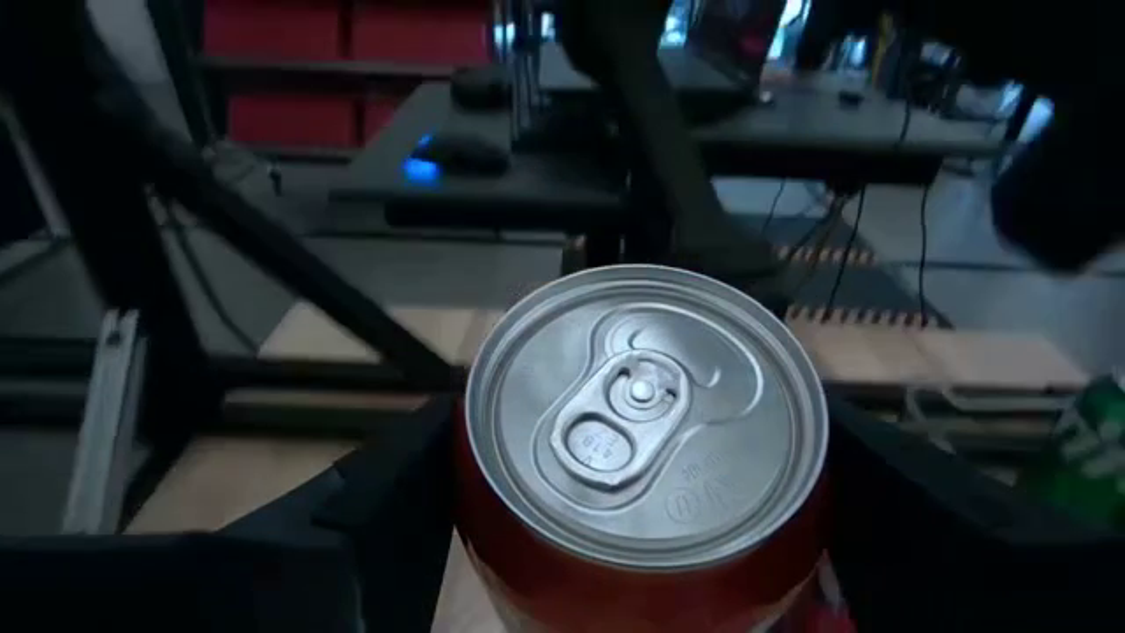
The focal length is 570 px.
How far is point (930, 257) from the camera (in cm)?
283.8
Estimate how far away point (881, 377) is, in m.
0.502
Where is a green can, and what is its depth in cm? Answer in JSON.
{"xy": [1076, 475], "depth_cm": 33.2}
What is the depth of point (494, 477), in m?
0.079
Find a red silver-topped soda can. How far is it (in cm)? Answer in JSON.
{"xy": [642, 433], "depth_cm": 8.2}
